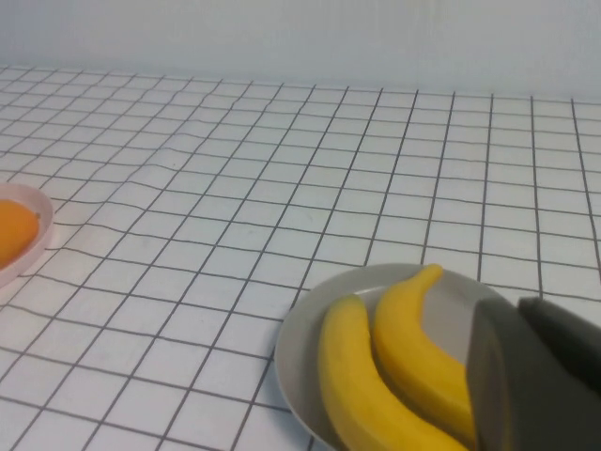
Query: Which lies at a shorter distance from the camera: the grey plate at (300, 329) or point (367, 155)?
Result: grey plate at (300, 329)
Query: Which lies at a shorter distance from the camera: point (180, 198) or point (287, 106)?
Result: point (180, 198)
Query: Which lies at a shorter distance from the camera: point (139, 116) or point (217, 362)?
Result: point (217, 362)
